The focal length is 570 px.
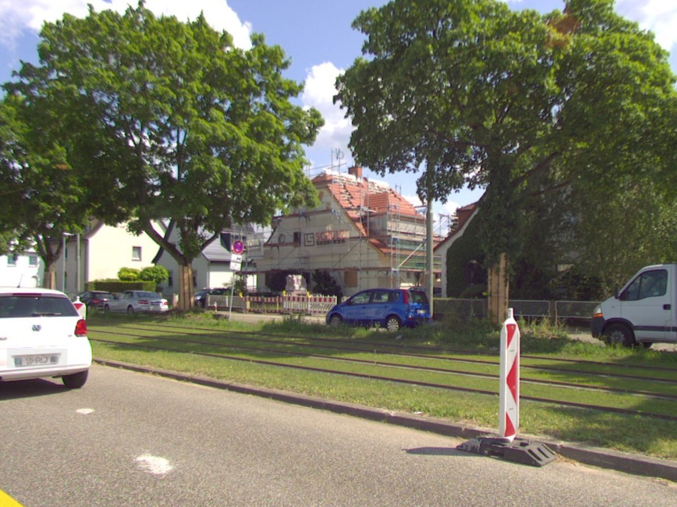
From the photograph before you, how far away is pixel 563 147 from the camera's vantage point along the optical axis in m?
15.6

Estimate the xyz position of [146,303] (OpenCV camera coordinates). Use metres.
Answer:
(-10.13, 2.60, 30.72)

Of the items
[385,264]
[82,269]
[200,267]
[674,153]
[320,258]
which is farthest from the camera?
[82,269]

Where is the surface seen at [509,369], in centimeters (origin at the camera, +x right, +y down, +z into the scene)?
(322, 213, 1055)

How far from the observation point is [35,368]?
667cm

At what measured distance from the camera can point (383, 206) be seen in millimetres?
40362

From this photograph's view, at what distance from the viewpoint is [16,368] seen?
6.53 m

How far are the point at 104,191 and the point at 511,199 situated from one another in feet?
63.2

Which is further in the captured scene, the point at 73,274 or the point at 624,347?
the point at 73,274

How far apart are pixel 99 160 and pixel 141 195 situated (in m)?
2.54

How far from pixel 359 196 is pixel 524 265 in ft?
64.6

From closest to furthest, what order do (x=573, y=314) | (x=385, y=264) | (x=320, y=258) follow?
(x=573, y=314) → (x=385, y=264) → (x=320, y=258)

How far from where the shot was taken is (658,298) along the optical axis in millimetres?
13271

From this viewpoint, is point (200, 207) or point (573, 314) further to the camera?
point (200, 207)

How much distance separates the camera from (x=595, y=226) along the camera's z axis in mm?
20807

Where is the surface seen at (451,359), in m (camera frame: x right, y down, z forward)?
(2.38, 2.19, 11.88)

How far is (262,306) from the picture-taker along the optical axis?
3556 centimetres

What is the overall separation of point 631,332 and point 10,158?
35.8 meters

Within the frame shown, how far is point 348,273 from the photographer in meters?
39.2

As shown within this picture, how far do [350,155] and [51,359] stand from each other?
1301 centimetres

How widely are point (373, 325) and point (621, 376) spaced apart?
1046 cm

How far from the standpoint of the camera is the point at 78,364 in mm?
7219

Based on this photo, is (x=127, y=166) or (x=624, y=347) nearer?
(x=624, y=347)
